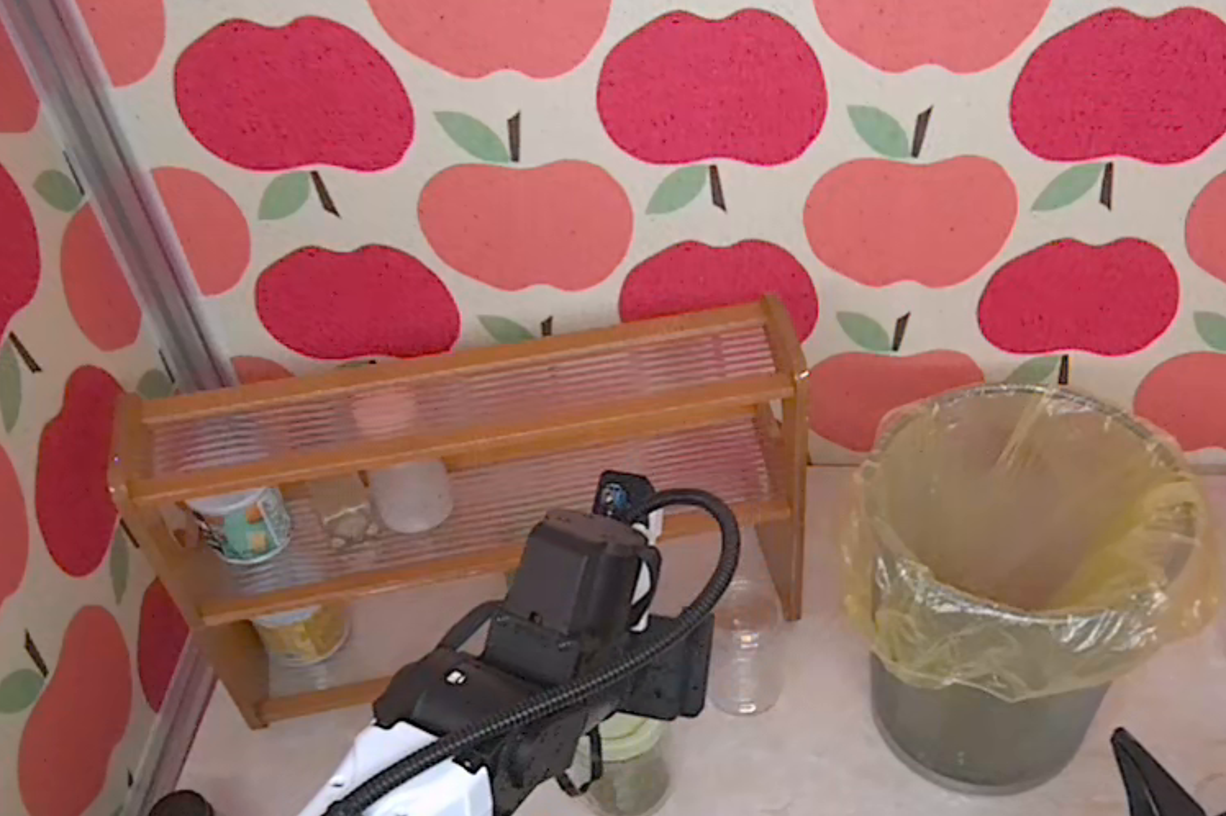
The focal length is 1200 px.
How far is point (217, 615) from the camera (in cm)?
92.7
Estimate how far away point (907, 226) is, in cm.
106.2
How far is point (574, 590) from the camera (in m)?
0.602
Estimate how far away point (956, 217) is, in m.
1.060
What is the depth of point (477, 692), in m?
0.574
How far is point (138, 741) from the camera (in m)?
1.070
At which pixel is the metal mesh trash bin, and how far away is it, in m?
(944, 733), 0.973 m
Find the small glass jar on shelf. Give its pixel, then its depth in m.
(356, 536), 0.964 m
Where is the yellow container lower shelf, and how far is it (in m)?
(310, 633), 1.034 m
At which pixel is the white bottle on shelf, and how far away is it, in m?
(412, 495), 0.971 m
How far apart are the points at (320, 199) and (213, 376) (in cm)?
22.6
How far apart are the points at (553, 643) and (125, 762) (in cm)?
64.1
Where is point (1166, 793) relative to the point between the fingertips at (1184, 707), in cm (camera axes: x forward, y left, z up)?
-6.5, 3.2, -3.9
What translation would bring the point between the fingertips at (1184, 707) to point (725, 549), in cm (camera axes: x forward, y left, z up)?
-6.3, 26.4, 8.9
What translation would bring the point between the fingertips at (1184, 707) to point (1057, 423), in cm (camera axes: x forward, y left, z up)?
22.4, 1.7, 19.5
